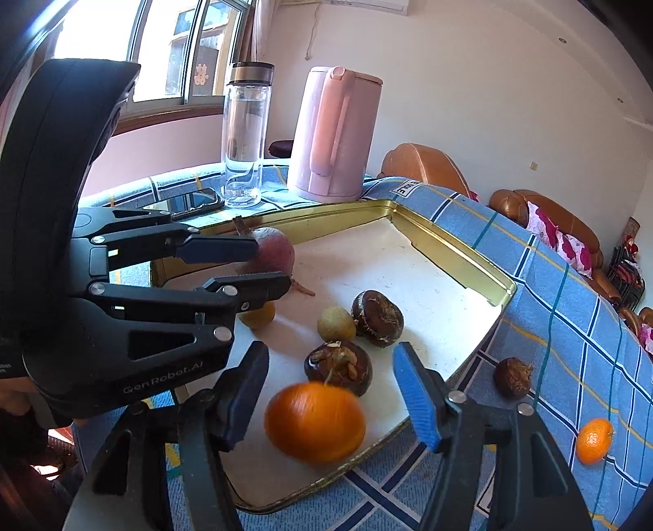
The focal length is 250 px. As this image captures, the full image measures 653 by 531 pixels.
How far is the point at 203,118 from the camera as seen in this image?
122.1cm

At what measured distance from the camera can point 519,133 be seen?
1.656m

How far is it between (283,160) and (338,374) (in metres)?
0.490

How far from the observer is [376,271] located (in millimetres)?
253

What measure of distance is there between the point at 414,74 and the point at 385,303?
2.482 meters

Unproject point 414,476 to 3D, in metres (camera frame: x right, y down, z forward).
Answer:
(0.050, 0.115, 0.108)

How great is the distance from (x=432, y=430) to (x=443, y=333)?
15.3 centimetres

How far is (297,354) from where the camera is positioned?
6.39 inches

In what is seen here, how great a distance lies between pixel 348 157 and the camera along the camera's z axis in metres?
0.358

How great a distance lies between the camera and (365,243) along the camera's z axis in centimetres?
28.8

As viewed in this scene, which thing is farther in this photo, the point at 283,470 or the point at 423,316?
the point at 423,316

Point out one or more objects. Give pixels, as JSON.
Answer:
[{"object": "small tangerine", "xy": [594, 440]}, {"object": "blue checked cloth", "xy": [571, 311]}]

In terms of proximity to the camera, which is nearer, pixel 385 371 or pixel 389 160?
pixel 385 371

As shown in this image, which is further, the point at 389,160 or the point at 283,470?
the point at 389,160

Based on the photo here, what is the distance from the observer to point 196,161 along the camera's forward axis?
1.345 meters

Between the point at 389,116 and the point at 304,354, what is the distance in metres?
2.424

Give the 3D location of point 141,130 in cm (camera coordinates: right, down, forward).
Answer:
(-95.9, -77.2, 82.8)

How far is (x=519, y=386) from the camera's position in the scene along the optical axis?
0.146 meters
